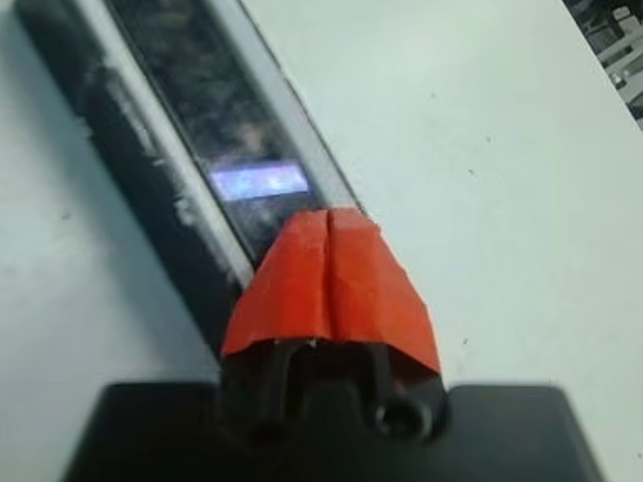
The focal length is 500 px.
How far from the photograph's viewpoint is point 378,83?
21.2 centimetres

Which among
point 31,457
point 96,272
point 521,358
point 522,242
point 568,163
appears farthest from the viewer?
point 568,163

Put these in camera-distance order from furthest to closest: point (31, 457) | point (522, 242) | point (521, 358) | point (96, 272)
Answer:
point (522, 242) → point (521, 358) → point (96, 272) → point (31, 457)

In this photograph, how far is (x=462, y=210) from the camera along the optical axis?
213mm

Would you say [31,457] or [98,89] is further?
[98,89]

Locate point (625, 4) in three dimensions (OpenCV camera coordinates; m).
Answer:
(1.918, -1.492, 3.220)

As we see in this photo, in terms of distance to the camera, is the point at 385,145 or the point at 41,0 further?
the point at 385,145

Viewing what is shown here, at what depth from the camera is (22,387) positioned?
8.5cm

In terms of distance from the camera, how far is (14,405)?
0.08 meters

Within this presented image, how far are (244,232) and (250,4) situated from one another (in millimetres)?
112

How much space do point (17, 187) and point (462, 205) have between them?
0.547 feet

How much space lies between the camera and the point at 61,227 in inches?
3.98

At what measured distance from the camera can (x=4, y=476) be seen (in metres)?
0.08

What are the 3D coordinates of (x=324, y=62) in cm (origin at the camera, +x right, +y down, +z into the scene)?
(0.1, -6.7, 19.3)

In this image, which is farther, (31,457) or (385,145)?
(385,145)

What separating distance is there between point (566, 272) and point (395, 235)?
0.419ft

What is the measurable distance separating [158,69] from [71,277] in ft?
0.15

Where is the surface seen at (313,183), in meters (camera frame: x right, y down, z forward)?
(-0.002, -0.014, 0.120)

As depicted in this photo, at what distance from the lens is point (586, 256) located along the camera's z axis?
10.98 inches

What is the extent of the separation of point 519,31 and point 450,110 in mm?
185

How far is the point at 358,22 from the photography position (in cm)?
22.5

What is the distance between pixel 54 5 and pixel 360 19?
5.82 inches

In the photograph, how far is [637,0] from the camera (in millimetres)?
3173
